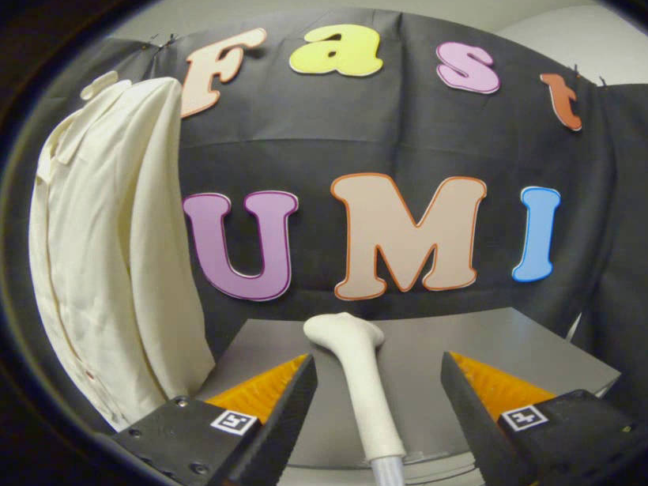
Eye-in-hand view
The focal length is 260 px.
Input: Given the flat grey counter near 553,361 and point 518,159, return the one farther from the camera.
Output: That would be point 518,159.
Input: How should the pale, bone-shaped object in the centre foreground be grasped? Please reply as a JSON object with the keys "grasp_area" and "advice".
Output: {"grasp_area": "the narrow shaft below the wide, rounded end", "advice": "Close the jaws gently around both sides of the shaft and lift slowly while keeping the object steady."}
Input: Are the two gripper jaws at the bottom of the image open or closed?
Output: Open
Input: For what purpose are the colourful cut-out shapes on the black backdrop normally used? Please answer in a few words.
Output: Spelling out words for display
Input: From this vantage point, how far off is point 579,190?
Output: That's 17.6 inches.
